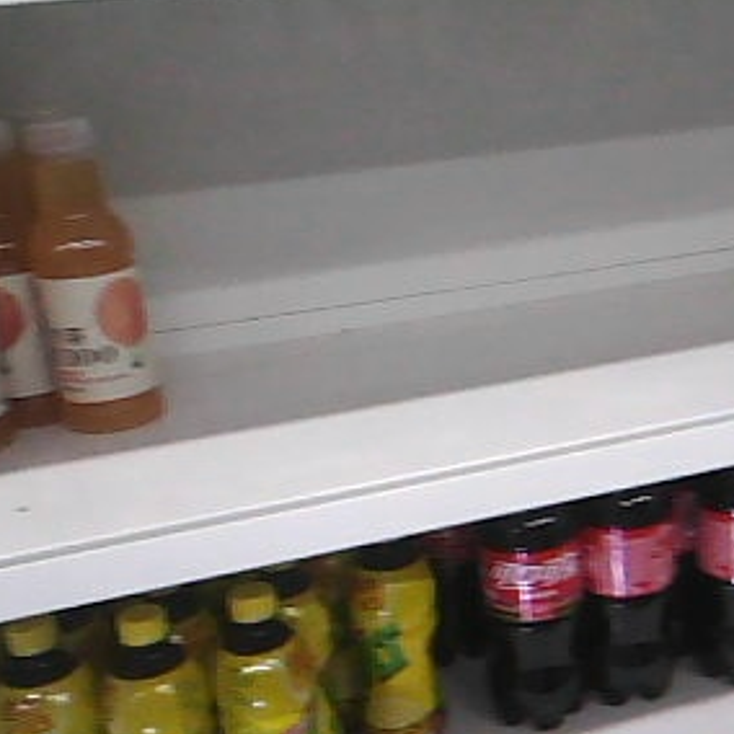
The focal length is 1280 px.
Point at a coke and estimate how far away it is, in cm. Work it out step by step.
Location: (528, 551)
Opposite edges: (489, 617), (575, 617)
Size in pixels = 575 − 489 = 86 px
True size ≈ 6.5 cm
Depth = focal length × true size ÷ size in pixels = 1280 × 6.5 ÷ 86 = 96.7 cm
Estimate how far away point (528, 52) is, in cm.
101.0
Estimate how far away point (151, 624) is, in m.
0.800
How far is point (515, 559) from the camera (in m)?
0.950
